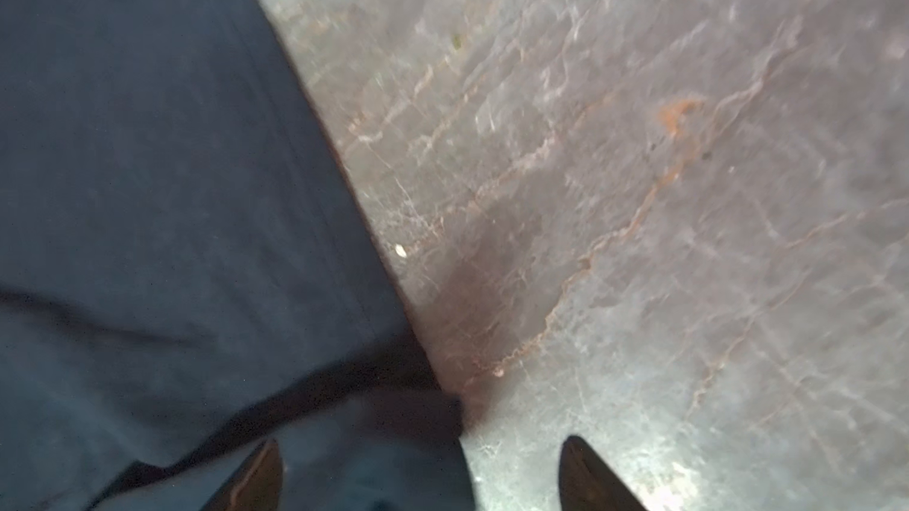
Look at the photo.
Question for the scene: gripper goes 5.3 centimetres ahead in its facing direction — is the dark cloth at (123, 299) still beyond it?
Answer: Yes.
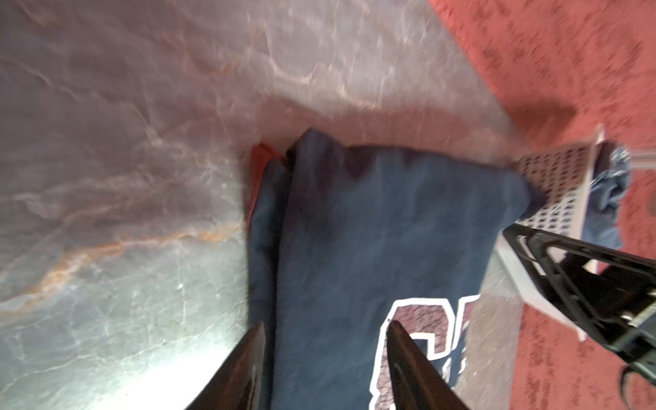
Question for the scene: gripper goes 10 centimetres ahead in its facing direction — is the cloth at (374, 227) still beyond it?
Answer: No.
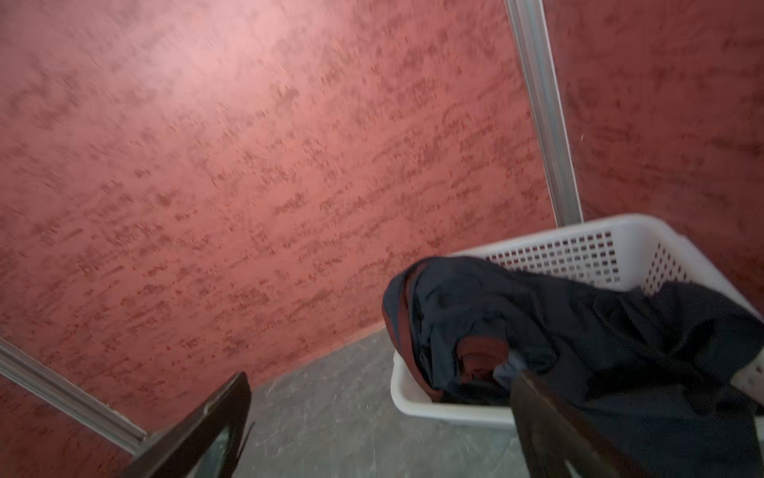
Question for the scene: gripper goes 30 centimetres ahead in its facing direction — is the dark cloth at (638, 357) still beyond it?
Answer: No.
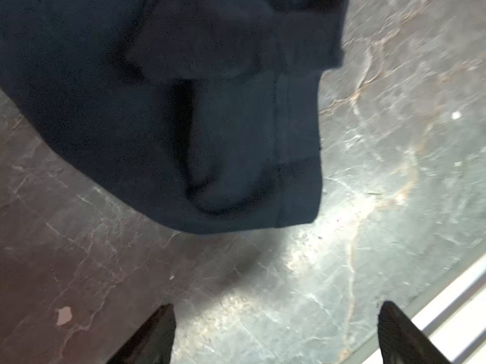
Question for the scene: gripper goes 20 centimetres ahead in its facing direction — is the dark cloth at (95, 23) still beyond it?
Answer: No.
